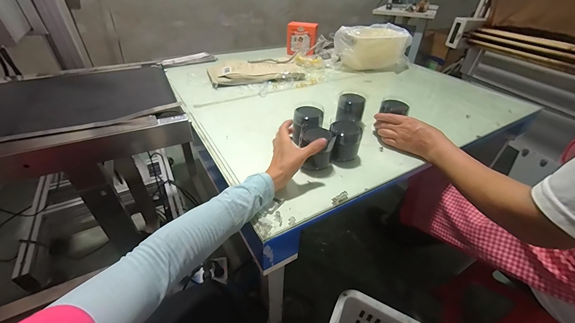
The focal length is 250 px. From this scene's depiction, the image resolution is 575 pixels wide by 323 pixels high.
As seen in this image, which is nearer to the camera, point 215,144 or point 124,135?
point 124,135

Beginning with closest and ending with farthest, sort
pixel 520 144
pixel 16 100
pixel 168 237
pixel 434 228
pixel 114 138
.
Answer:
pixel 168 237, pixel 114 138, pixel 16 100, pixel 434 228, pixel 520 144

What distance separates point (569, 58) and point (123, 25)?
168.7 cm

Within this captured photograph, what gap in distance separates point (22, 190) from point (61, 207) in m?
0.34

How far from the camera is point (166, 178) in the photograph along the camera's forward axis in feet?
3.66

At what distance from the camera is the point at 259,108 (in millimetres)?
713

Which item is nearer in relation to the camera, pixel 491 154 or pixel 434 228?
pixel 434 228

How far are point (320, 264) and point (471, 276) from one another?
1.642 ft

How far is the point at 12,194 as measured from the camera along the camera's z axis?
3.495ft

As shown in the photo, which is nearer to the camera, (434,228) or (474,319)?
(434,228)

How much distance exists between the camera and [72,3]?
1048 millimetres

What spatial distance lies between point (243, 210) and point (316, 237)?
2.605 feet

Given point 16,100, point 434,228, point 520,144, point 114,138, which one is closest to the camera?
point 114,138

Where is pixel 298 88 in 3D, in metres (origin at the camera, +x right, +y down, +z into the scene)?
(0.036, -0.239, 0.833)

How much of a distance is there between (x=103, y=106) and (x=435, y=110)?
845 mm

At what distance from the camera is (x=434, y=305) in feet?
2.85

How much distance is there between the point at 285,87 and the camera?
33.07 inches

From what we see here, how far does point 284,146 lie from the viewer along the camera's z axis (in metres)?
0.45

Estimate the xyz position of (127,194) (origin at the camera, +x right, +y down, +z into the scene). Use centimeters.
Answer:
(-65.0, 13.3, 102.5)

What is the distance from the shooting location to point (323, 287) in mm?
930

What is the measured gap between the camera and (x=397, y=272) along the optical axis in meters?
0.93

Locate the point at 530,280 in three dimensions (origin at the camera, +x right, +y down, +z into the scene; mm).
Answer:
(427, 209, 444)

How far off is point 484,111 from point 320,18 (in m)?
1.21
